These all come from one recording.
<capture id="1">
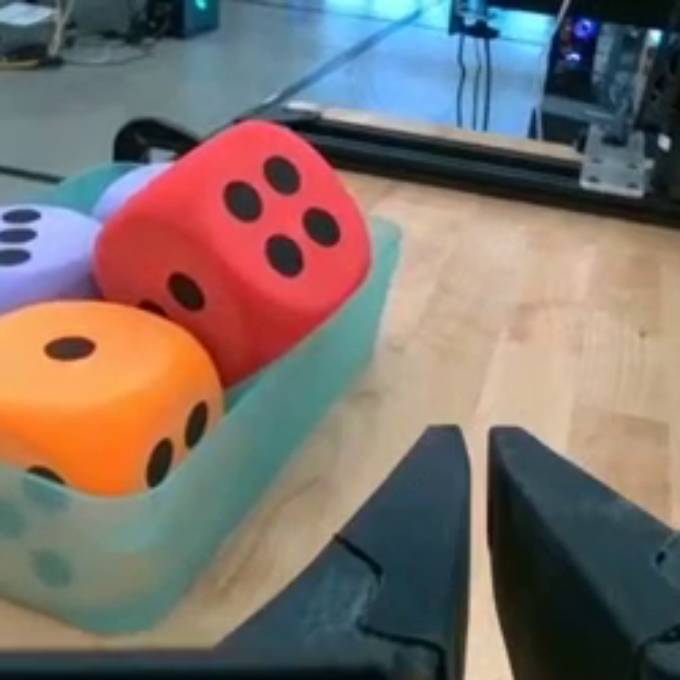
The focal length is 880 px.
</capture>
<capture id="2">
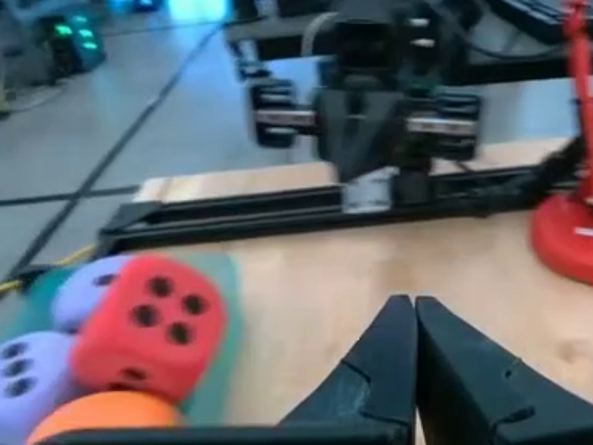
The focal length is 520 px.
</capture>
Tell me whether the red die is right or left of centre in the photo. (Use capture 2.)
Left.
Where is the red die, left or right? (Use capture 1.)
Left.
